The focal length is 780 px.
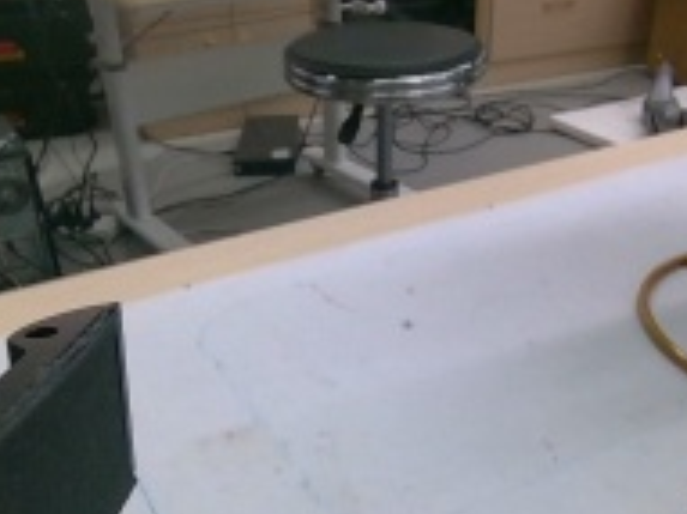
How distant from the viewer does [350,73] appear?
3.745ft

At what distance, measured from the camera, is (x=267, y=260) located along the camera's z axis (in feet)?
1.453

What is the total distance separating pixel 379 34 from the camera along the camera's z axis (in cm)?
128.9

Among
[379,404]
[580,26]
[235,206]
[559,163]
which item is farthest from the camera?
[580,26]

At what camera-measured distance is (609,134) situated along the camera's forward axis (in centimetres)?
243.6

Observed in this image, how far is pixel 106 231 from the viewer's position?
191.4cm

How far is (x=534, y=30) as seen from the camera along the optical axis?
9.857ft

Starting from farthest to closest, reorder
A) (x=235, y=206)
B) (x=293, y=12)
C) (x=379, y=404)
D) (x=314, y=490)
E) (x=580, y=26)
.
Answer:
(x=580, y=26), (x=293, y=12), (x=235, y=206), (x=379, y=404), (x=314, y=490)

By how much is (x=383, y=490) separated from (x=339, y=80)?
934 mm

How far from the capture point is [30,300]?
41.1 cm

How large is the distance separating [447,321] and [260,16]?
225.1 cm

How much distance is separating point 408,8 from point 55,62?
1.205 m

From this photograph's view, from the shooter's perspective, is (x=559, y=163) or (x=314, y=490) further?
(x=559, y=163)

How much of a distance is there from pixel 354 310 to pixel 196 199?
1829mm

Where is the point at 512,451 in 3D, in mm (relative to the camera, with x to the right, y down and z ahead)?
(65, 75, 294)

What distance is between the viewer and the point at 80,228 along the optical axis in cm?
190.6

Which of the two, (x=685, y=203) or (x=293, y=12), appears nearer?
(x=685, y=203)

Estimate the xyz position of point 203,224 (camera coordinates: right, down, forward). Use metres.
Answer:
(-0.359, -0.080, 2.016)

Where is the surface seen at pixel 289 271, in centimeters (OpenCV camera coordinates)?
(-2.9, 0.8, 42.8)

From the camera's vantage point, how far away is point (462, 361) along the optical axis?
1.142ft

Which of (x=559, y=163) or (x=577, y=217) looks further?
(x=559, y=163)

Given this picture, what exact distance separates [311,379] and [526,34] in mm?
2893

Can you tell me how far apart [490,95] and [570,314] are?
8.732 ft
